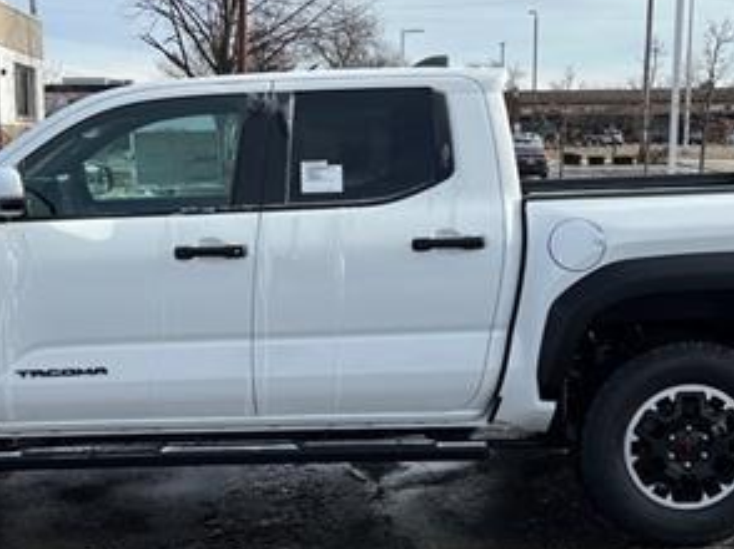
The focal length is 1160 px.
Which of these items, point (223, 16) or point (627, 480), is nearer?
point (627, 480)

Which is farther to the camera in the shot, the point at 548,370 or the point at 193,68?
the point at 193,68

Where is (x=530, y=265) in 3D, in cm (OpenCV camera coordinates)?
(63, -3, 459)

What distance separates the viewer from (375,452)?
4.59m

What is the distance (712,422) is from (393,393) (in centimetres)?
130

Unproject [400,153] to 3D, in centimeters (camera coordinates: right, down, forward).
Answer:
(13, -48, 464)

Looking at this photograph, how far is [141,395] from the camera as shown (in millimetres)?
4522

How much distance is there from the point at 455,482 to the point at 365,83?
214 cm

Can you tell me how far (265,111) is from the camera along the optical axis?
15.1ft

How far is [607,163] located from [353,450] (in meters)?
47.7

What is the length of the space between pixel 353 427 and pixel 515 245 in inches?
38.2

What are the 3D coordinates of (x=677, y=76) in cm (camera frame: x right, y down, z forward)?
(800, -512, 3122)

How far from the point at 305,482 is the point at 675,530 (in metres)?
1.81

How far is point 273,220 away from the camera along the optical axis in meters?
4.49

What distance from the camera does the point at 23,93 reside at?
117ft

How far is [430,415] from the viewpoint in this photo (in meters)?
4.71

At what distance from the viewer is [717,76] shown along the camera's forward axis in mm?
52668

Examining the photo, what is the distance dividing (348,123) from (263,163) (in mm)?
376

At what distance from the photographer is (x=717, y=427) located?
479 centimetres

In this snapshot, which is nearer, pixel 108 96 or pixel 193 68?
pixel 108 96

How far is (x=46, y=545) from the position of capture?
15.9 feet
